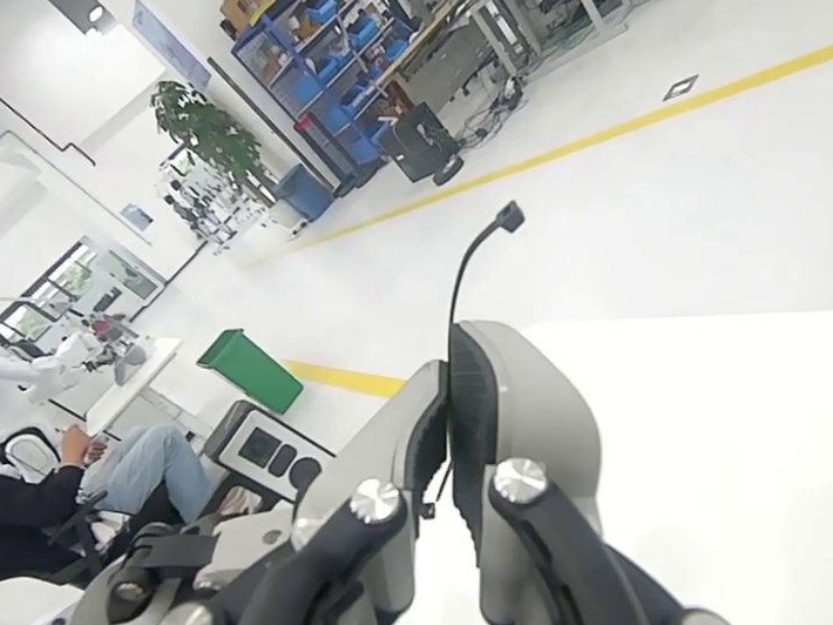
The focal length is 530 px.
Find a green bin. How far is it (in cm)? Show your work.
Location: (231, 355)
Opposite edges: (214, 344), (297, 395)
Apparent span = sqrt((297 - 214)^2 + (395 - 344)^2) = 97 px
Real span: about 46.7 cm
Depth = focal length * real span / apparent span = 530 * 46.7 / 97 = 255.2 cm
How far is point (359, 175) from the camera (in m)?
5.29
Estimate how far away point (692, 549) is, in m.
0.31
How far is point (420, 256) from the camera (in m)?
2.94
